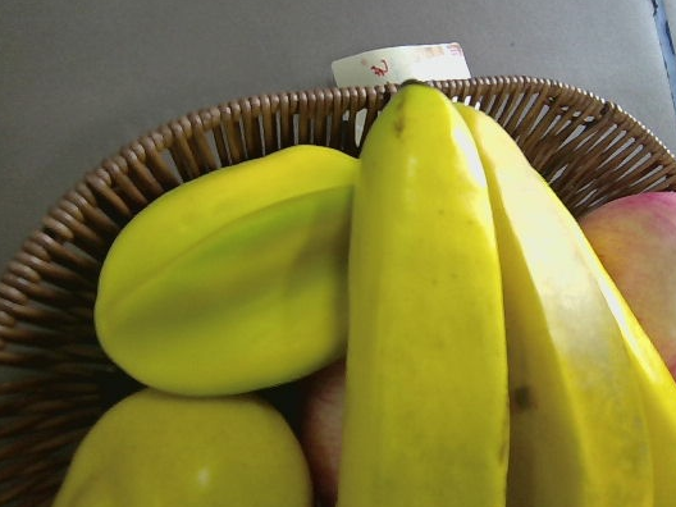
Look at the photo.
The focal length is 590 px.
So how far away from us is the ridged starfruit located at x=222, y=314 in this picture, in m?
0.160 m
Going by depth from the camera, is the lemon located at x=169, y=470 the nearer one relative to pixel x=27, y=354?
yes
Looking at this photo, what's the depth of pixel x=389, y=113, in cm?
15.4 cm
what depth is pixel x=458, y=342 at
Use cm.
13.5 cm
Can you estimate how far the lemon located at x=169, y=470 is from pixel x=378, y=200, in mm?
85 mm
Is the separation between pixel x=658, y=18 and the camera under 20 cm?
no
